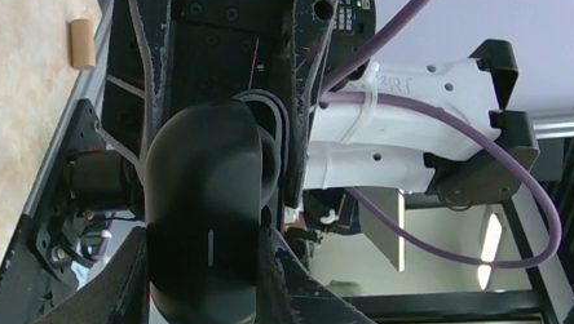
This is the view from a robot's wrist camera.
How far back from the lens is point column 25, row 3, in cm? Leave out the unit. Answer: 48.3
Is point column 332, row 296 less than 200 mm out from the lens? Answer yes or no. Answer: Yes.
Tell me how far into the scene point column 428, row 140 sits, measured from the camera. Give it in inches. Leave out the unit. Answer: 17.1
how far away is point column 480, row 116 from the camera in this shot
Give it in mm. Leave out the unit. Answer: 424
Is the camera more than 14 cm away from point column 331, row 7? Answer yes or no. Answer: Yes.
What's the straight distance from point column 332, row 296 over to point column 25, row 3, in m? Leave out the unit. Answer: 0.486
